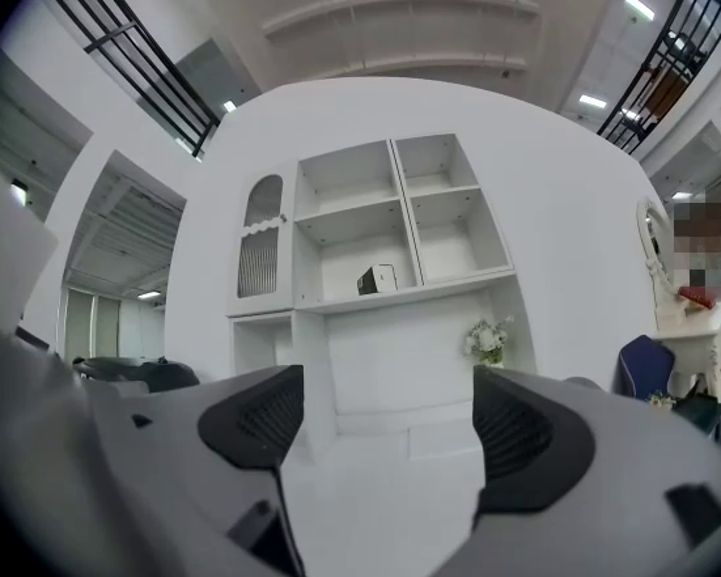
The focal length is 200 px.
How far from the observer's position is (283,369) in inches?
3.32

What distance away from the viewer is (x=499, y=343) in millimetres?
541

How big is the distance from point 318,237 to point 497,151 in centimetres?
109.3

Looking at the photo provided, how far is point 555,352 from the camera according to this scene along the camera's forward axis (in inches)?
23.14

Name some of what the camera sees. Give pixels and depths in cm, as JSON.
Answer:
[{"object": "pack", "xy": [376, 280], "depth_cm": 57.9}]

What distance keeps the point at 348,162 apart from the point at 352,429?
1.145 meters

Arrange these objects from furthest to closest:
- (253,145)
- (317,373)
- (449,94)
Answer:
(253,145) → (449,94) → (317,373)

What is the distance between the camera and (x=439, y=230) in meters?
0.809

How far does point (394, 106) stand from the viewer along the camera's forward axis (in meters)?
1.030

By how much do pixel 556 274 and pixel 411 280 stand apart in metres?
0.678

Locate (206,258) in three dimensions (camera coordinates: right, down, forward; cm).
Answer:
(-96.7, -17.1, 108.0)

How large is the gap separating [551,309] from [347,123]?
1560mm

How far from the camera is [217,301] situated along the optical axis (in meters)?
0.993

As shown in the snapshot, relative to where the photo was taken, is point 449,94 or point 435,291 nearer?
point 435,291

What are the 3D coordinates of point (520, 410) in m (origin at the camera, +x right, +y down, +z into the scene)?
(0.049, 0.040, 0.046)

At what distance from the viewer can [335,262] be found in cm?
89.0

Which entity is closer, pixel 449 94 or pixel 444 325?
pixel 444 325

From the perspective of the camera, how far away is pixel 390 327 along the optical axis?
0.784 m
